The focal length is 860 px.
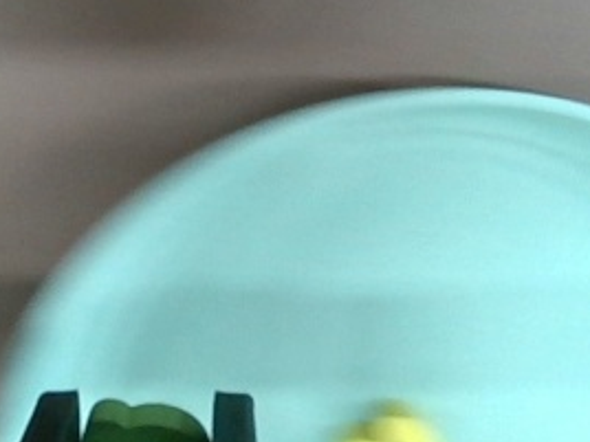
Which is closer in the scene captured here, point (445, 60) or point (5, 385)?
point (445, 60)

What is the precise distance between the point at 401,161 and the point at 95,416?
0.09 meters

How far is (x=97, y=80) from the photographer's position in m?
0.19

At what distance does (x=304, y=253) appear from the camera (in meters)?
0.20

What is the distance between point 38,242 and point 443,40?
106mm

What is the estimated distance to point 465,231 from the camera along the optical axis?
207 mm

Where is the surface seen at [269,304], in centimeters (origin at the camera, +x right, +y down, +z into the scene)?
(-0.7, 2.0, 20.8)

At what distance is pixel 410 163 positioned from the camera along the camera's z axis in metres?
0.20

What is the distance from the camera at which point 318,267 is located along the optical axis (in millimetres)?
206

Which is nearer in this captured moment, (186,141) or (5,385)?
(186,141)

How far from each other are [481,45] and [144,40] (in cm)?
7.6

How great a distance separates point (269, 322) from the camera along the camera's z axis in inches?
8.28

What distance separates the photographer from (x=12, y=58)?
0.602 feet

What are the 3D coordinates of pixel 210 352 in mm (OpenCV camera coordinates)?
(-21, 32, 211)

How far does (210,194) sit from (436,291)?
0.06 m

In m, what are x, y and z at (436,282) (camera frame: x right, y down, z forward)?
(0.034, 0.014, 0.212)

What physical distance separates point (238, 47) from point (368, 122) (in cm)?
3.4

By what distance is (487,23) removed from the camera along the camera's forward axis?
7.61 inches

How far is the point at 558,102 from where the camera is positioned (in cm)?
18.2

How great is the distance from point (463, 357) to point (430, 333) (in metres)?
0.01
